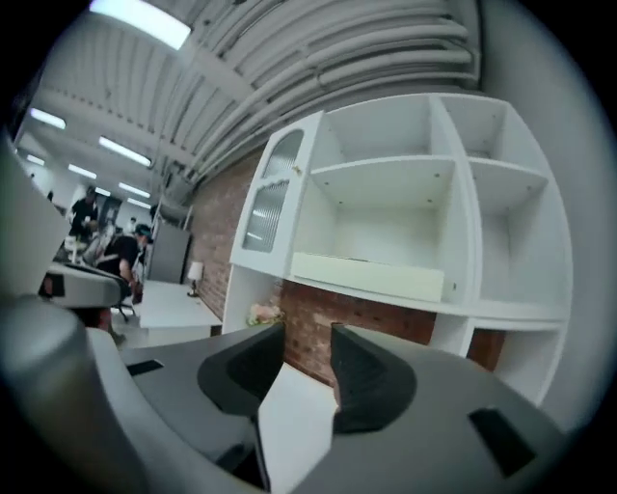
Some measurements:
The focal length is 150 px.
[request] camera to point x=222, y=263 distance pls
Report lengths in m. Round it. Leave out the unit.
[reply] 1.23
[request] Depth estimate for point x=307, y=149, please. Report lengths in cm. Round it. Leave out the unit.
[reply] 43
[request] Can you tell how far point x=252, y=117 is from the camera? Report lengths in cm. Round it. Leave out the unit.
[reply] 104
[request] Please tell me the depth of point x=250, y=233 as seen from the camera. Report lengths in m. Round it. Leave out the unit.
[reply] 0.50
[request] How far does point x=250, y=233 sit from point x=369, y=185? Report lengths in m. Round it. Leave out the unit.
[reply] 0.43
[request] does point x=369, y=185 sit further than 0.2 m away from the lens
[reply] Yes.
